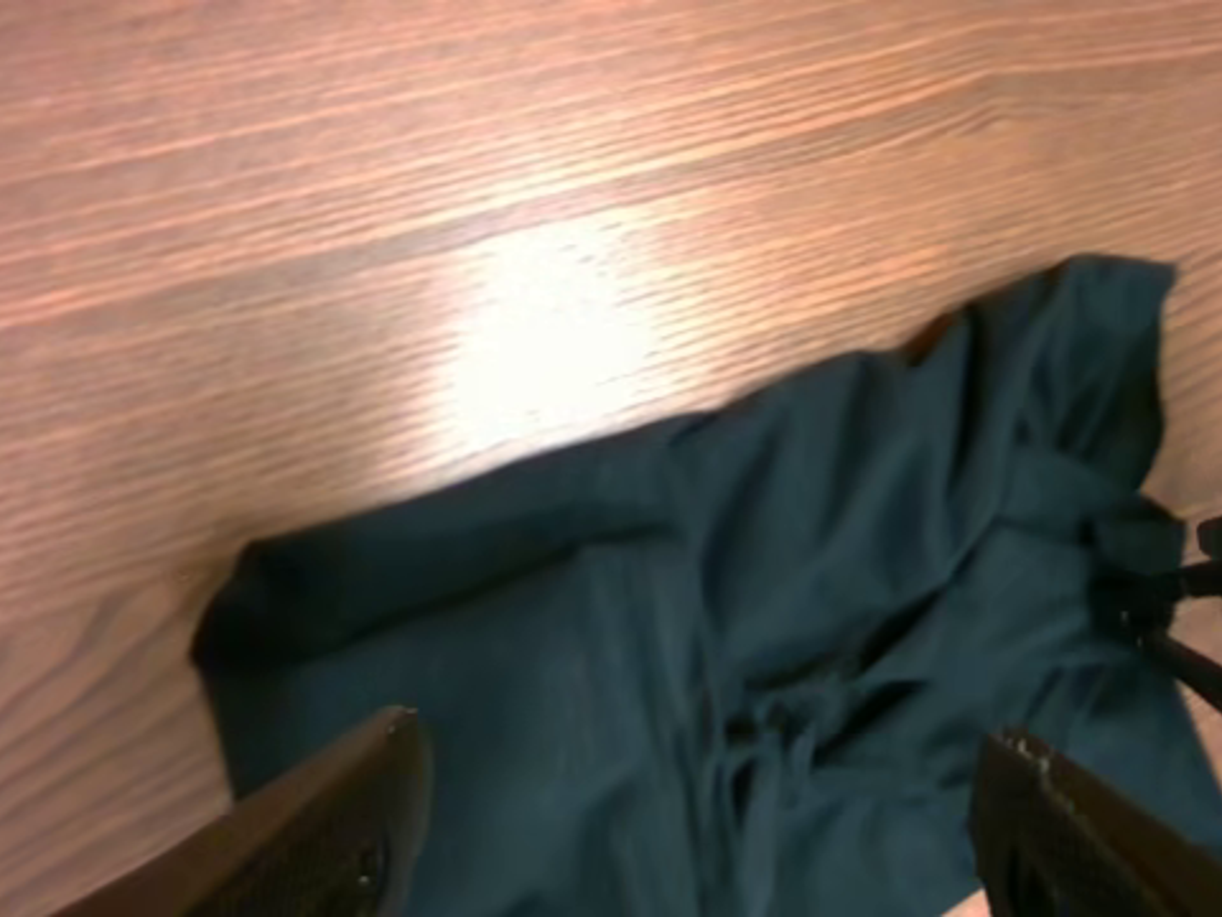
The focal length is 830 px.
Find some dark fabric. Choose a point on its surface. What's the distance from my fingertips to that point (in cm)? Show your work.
Where the fingertips would meet: pixel (697, 753), depth ≈ 9.5 cm
Dark fabric: pixel (711, 625), depth ≈ 32.5 cm
Ahead = object depth - fingertip depth = 32.5 - 9.5 = 23.0 cm
Right of the fingertips ≈ 0.3 cm
Down from the fingertips ≈ 3.1 cm
Total distance = √(ahead² + right² + down²) = √(23.0² + 0.3² + 3.1²) = 23.2 cm
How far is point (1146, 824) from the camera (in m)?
0.068
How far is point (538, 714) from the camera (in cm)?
30.2
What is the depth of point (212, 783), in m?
0.277
